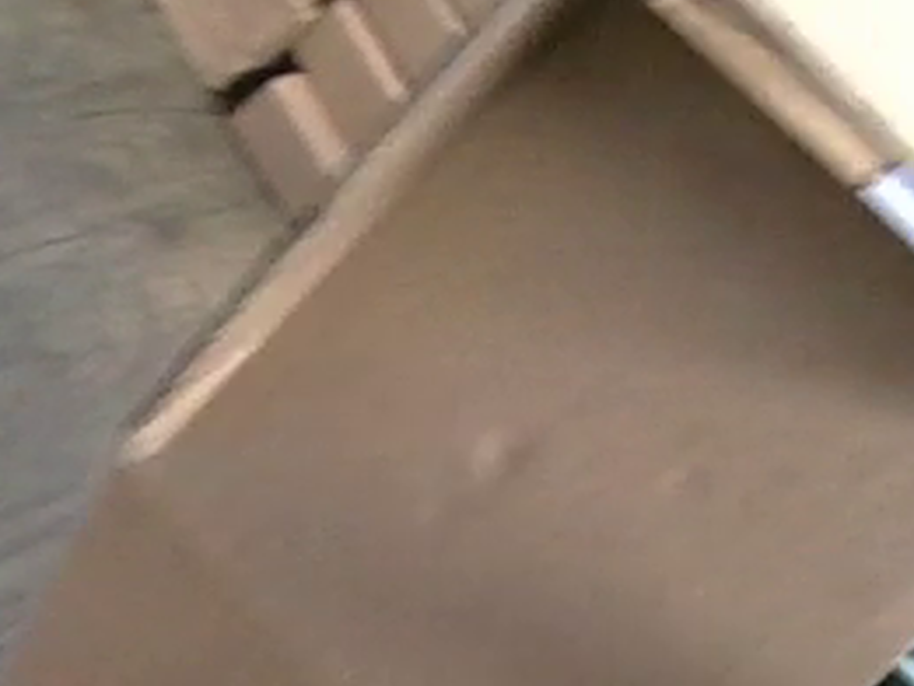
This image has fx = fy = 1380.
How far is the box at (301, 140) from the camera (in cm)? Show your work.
True span ≈ 3.6 cm
Opposite edges: (258, 167), (330, 123)
Span in pixels = √((330 − 258)² + (167 − 123)²) = 84 px
Distance = focal length × true span / span in pixels = 1380 × 3.6 / 84 = 59.1 cm
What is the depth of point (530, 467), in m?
0.149
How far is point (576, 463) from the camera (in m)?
0.149
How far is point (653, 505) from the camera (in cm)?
15.0
